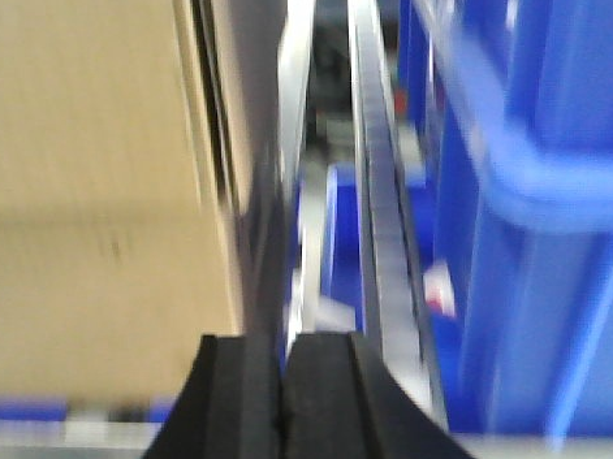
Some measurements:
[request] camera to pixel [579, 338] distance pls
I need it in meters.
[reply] 0.27 meters
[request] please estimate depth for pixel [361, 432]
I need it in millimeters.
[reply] 86 millimeters
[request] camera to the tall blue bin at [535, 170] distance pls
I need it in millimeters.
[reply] 222 millimeters
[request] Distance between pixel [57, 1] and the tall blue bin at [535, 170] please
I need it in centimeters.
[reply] 17 centimeters
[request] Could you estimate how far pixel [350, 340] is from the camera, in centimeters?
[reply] 10 centimeters
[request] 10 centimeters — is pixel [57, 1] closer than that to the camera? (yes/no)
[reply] No
